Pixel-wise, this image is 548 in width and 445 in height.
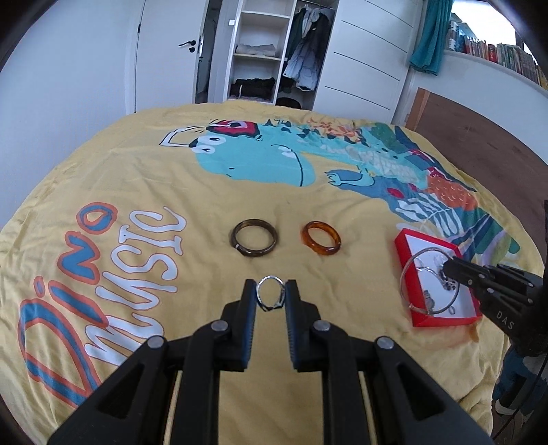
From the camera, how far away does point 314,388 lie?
0.615ft

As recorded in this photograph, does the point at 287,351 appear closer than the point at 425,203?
Yes

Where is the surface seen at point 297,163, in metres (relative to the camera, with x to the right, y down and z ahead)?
(0.075, -0.190, 0.569)

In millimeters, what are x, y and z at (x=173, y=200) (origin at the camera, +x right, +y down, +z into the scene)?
(-186, -58, 368)

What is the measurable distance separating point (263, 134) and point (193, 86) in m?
1.238

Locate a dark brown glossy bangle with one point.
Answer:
(253, 237)

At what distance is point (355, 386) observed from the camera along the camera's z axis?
44 mm

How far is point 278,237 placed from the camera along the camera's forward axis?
354mm

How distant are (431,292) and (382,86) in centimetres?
168.4

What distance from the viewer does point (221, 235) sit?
335mm

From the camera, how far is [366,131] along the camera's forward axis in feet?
3.279

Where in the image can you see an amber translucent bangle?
[321, 237]

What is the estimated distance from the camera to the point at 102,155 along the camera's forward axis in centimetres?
46.6

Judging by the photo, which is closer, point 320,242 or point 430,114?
point 320,242

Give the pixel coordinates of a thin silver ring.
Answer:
(270, 293)

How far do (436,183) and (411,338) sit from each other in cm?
72.6

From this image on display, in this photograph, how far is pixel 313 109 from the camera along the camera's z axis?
138.0 cm

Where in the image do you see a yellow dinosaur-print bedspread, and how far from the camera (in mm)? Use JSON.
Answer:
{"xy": [144, 164], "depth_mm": 440}

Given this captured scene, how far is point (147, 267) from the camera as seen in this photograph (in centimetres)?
25.8

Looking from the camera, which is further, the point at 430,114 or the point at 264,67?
the point at 264,67

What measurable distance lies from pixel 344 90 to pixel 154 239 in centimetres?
163.1
